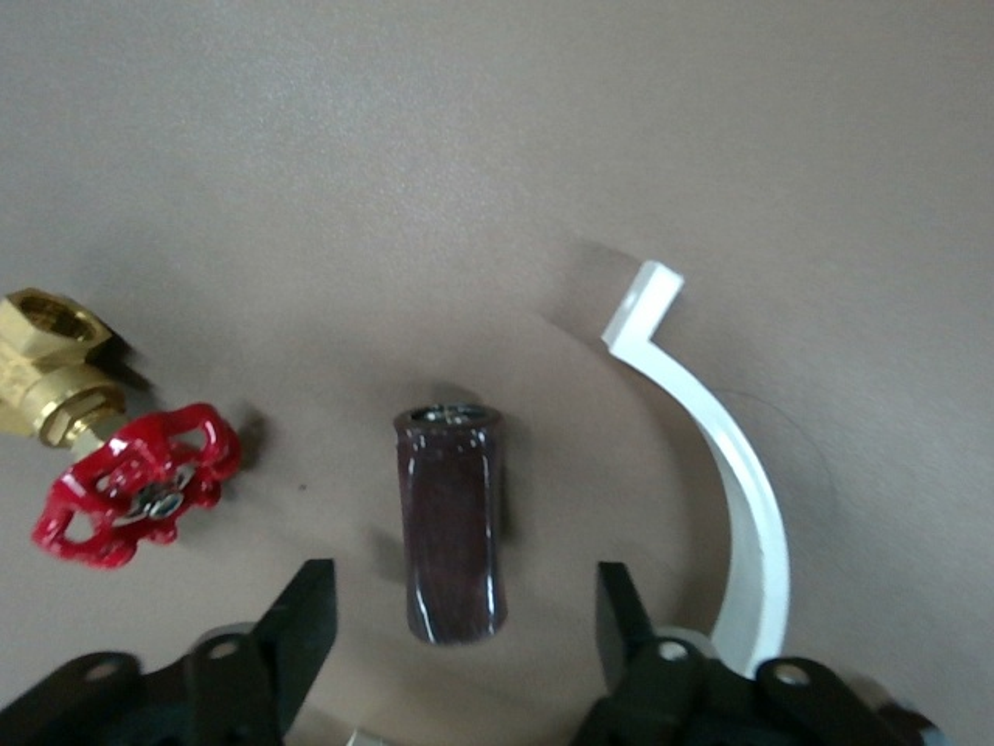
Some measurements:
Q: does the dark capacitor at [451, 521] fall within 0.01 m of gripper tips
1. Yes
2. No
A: 2
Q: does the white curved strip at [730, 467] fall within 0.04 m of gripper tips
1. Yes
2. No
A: 2
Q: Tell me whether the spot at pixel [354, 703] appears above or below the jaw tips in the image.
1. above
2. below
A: 2
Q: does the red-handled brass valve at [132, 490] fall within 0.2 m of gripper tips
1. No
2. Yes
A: 2
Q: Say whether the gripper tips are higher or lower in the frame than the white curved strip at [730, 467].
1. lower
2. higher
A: 1
